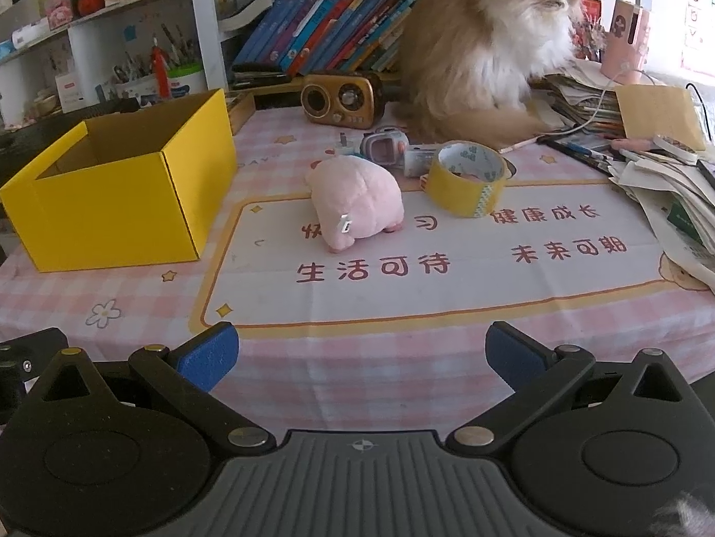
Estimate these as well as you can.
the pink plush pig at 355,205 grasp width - 7.7 cm
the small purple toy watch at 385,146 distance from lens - 46.1 cm
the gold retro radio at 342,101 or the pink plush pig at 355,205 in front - the pink plush pig
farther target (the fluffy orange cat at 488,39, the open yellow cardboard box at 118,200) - the fluffy orange cat
